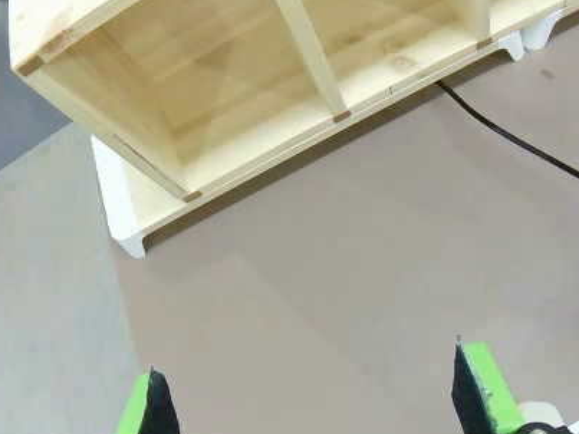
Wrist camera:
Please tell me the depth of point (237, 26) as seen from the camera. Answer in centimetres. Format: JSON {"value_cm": 62.9}
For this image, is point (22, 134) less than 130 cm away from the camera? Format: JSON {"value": false}
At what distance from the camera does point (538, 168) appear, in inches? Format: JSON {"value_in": 21.1}
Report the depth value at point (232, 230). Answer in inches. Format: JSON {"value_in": 24.7}
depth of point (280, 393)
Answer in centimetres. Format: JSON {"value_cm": 54.2}
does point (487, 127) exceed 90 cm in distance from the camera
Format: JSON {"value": false}
